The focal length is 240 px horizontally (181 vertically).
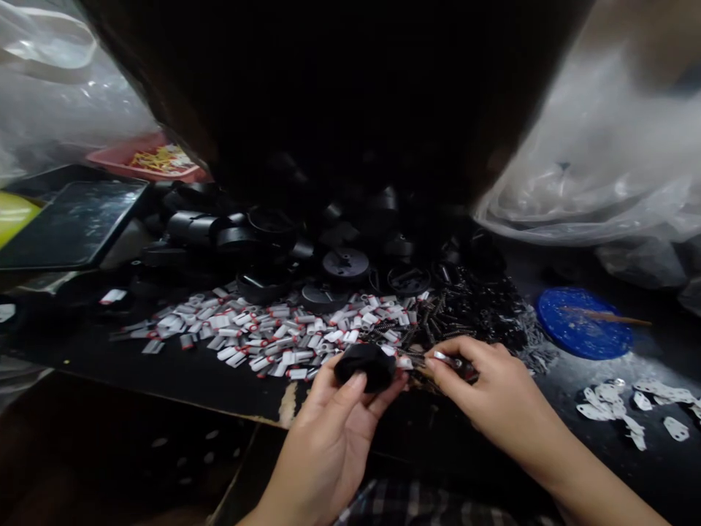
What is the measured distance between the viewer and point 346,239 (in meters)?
0.291

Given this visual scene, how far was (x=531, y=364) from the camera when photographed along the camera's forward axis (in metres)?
0.236

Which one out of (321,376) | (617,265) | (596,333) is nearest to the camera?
(321,376)

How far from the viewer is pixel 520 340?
0.808 ft

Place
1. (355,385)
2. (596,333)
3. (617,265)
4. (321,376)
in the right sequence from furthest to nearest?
(617,265), (596,333), (321,376), (355,385)

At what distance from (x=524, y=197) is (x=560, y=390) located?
32.3 cm

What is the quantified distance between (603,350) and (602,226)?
0.212m

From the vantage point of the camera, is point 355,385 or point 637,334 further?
point 637,334

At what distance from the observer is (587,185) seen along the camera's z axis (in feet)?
0.863

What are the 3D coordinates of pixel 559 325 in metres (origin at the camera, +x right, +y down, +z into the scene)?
(0.271, 0.110, 0.258)

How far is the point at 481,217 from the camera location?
1.039 ft

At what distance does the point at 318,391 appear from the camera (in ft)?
0.679

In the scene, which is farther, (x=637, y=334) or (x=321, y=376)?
(x=637, y=334)

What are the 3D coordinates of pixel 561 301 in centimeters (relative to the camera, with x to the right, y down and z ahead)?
(30.0, 7.5, 28.3)

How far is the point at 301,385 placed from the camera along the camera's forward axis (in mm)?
247

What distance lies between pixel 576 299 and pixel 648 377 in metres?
0.137

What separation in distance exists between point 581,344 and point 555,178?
299mm

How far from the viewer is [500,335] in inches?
9.84

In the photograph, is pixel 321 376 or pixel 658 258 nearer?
pixel 321 376

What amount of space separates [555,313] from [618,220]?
0.177 meters

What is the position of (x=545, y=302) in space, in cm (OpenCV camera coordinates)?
(27.3, 7.6, 28.4)

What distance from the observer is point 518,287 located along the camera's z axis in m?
0.310

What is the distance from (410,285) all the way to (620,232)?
293 mm
